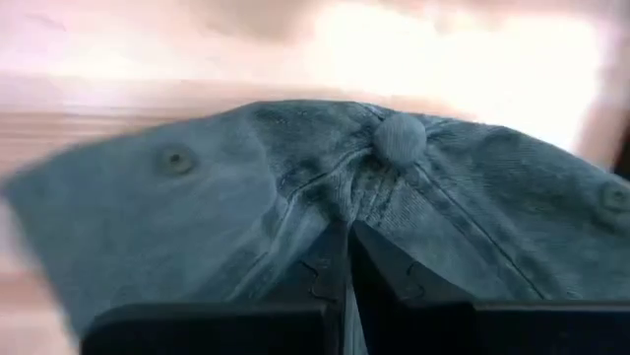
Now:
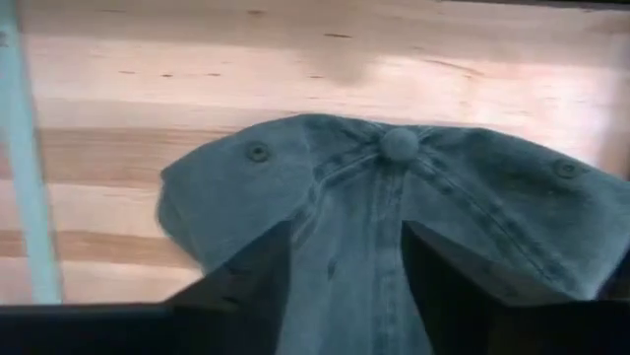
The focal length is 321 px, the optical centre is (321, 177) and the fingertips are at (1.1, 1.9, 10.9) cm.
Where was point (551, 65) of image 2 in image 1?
[541, 16]
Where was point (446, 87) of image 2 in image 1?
[406, 43]
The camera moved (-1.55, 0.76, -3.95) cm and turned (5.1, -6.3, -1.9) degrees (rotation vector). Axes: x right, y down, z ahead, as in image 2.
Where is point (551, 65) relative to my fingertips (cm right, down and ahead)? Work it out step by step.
Same point in image 1: (541, 16)
Lens distortion: small
With the camera's turn undone = (541, 16) rotated by (-5.1, 6.3, 1.9) degrees = (592, 46)
Shift in x = 592 - 551 = 41 px
Pixels from centre = 592 - 321 = 271 px
Depth = (focal length * move right - pixels from centre * move ahead) / shift = (321 * (-1.55) - 271 * (-3.95)) / 41 = (-497.55 - (-1070.45)) / 41 = 572.9 / 41 = 14.0 cm
Right of the camera ~ 10.2 cm
Down from the camera ~ -5.0 cm
Offset = (right, down, depth) - fingertips = (10.2, -5.0, 14.0) - (1.1, 1.9, 10.9) = (9.1, -6.9, 3.1) cm
Is that point where the fingertips would close? no
